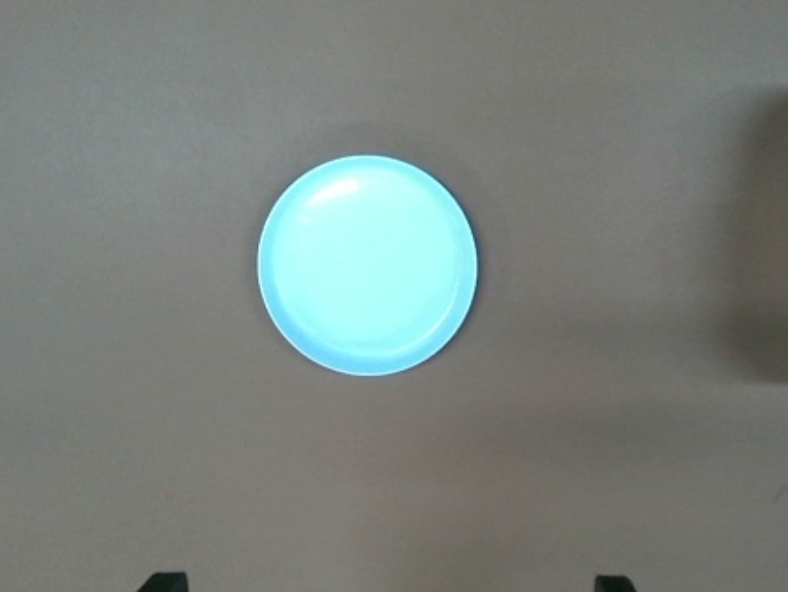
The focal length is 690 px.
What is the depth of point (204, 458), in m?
0.629
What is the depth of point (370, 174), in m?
0.576
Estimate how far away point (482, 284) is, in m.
0.604
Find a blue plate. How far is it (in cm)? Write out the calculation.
Position in the image: (367, 245)
Edges: (259, 265), (477, 265)
Size in the image = 477 − 259 = 218 px
Real size ≈ 18.5 cm
Depth = focal length × real size ÷ size in the image = 690 × 18.5 ÷ 218 = 58.6 cm
